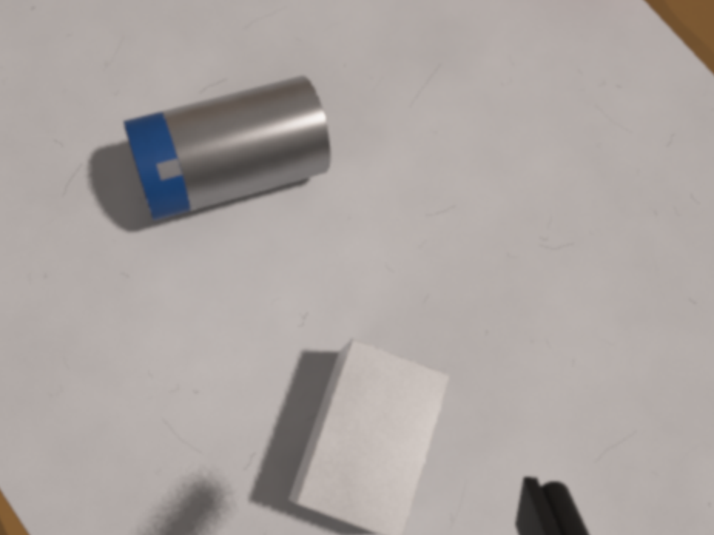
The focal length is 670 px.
**How far is the battery located at (229, 145) from me, looking through this camera?**
8 inches

**The battery located at (229, 145) is how far from the point at (204, 393)?**
3 inches

**How much farther from the camera is the point at (591, 165) than the block located at (370, 440)?**
3 inches

**the depth at the point at (204, 393)?**
8 inches

**Is the point at (289, 238) or is the point at (687, 99) the farther one from the camera?**
the point at (687, 99)

